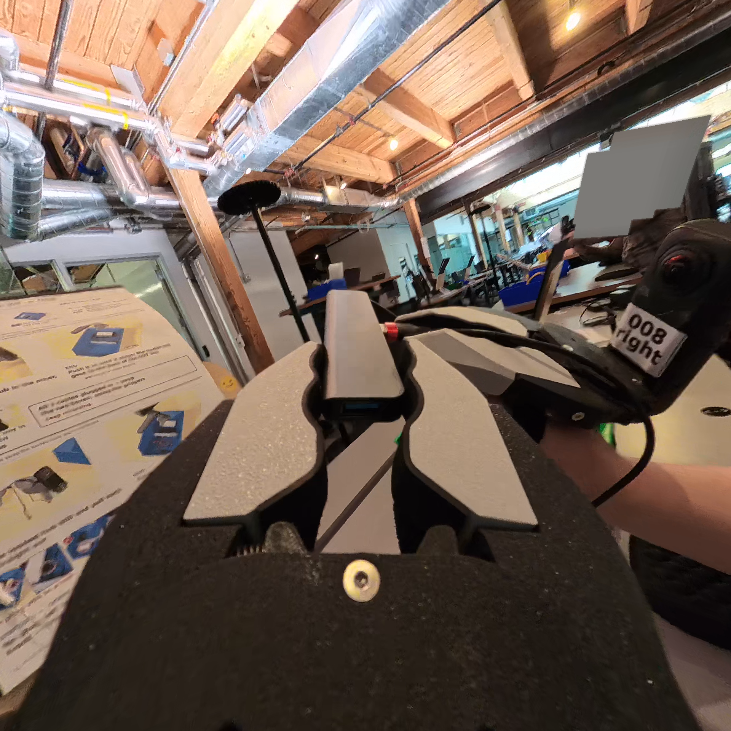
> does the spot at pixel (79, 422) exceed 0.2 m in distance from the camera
yes
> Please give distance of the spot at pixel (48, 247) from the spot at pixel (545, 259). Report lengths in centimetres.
534.5 cm
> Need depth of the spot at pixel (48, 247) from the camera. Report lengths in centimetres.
296.7 cm
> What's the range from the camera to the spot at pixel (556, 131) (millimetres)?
4981 mm
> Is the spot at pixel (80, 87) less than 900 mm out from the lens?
no
